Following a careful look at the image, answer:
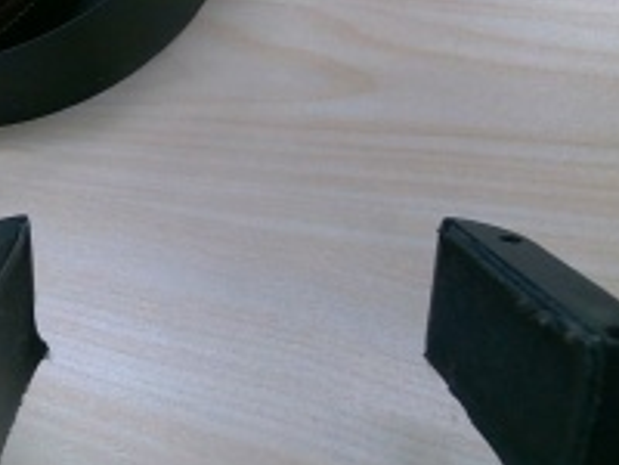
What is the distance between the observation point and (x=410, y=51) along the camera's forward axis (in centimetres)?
20.0

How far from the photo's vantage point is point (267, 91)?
0.648ft

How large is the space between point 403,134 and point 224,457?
0.095m

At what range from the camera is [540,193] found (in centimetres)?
17.6

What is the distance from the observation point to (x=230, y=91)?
0.199 meters

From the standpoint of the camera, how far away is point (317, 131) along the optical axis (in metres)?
0.190

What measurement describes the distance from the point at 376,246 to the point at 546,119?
0.056 meters

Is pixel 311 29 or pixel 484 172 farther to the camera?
pixel 311 29

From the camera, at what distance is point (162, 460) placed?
15.0cm

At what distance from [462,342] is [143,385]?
8.7cm

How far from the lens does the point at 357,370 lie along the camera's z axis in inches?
6.21

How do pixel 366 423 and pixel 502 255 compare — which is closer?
pixel 502 255

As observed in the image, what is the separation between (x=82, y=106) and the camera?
201 mm

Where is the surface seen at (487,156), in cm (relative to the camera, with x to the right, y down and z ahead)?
(4.3, -1.9, 18.2)

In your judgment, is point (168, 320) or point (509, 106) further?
point (509, 106)

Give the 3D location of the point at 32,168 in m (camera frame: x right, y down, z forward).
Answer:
(-0.083, -0.019, 0.191)

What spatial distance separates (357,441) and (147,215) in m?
0.079

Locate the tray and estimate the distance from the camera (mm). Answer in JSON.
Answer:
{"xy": [137, 35], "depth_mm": 196}
